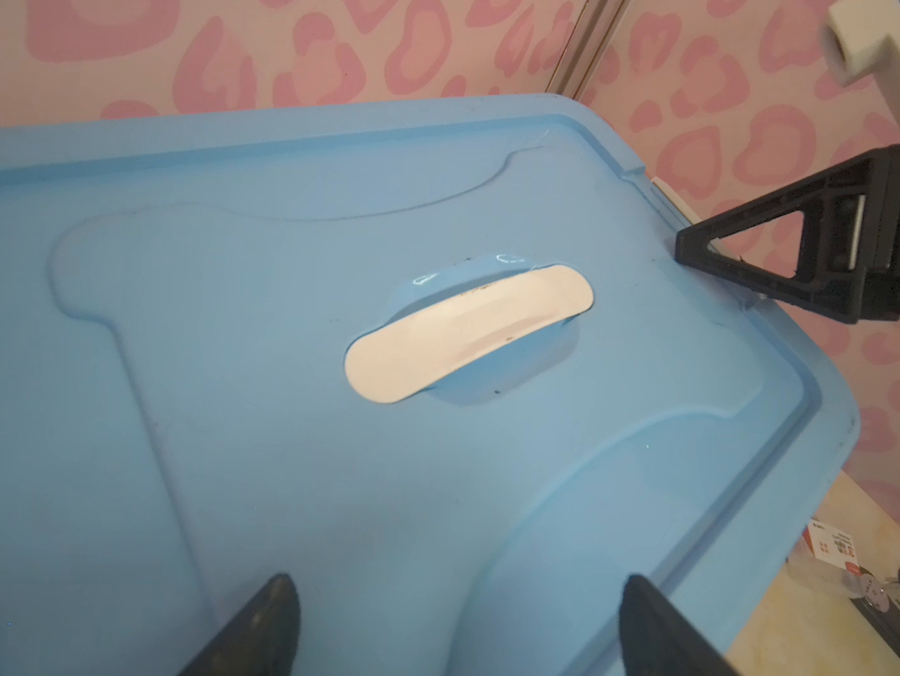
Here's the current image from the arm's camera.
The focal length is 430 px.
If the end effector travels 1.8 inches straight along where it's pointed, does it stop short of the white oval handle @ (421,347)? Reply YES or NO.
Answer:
YES
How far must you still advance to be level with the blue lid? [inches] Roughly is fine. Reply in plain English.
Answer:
Something like 1 inch.
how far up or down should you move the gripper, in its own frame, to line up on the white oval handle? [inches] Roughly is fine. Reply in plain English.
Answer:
Estimate: 1 inch up.
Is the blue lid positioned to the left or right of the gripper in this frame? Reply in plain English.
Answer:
Left, that's it.
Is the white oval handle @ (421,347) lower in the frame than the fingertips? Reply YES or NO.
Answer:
NO.
